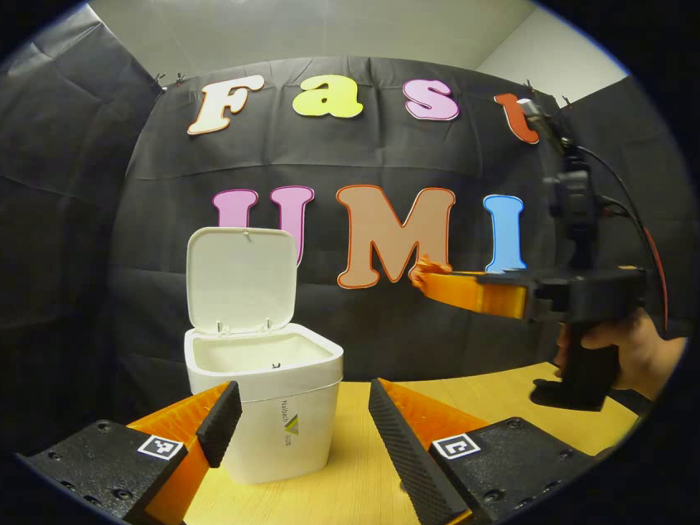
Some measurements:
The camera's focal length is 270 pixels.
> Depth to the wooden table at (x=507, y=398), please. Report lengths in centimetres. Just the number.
53.0
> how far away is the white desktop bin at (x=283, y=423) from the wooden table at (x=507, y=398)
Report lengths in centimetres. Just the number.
62.1
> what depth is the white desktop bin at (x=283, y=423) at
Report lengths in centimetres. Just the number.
26.3
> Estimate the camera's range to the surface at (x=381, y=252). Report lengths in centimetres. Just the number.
68.3
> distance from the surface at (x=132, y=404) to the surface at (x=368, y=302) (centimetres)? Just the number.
104.1
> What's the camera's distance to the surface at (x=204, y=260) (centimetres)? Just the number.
35.6
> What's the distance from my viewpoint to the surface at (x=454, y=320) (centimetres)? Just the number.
71.1
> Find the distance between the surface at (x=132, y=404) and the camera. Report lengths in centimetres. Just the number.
61.5
